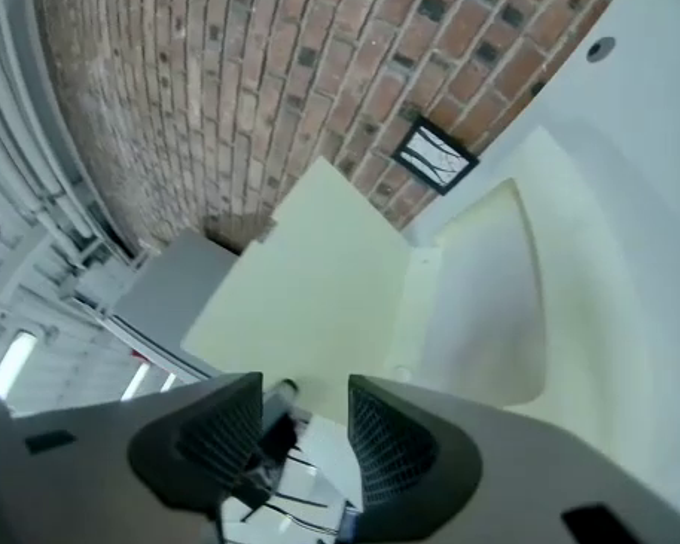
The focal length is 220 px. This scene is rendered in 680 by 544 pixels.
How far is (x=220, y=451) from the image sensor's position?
0.209ft

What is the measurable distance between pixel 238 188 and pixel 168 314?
549 millimetres

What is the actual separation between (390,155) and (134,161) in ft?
3.553

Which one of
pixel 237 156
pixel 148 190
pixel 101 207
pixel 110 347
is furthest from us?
pixel 110 347

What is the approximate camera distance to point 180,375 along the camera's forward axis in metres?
0.638

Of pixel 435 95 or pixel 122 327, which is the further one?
pixel 122 327

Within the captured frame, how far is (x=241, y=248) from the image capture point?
1.016 meters

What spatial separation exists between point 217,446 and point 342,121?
560 millimetres

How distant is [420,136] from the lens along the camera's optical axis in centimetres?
41.4

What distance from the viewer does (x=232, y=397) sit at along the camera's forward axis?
0.072m

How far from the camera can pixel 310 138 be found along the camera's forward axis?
504 mm

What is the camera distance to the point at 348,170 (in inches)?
21.58

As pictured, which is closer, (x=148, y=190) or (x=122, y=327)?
(x=122, y=327)

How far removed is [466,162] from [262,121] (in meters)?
0.488

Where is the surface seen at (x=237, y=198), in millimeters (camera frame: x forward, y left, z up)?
(746, 371, 272)

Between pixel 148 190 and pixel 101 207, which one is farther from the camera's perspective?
pixel 101 207

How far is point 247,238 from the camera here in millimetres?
932

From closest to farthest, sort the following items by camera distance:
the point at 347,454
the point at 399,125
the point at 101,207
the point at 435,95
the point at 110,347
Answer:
1. the point at 347,454
2. the point at 435,95
3. the point at 399,125
4. the point at 101,207
5. the point at 110,347

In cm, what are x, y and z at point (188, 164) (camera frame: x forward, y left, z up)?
(66.4, 54.6, 40.0)

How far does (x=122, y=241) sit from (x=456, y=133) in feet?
8.929

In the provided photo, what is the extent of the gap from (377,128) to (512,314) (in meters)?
0.434

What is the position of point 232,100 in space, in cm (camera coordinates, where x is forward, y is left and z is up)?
(45.1, 26.2, 44.4)

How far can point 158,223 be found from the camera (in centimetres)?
110.1
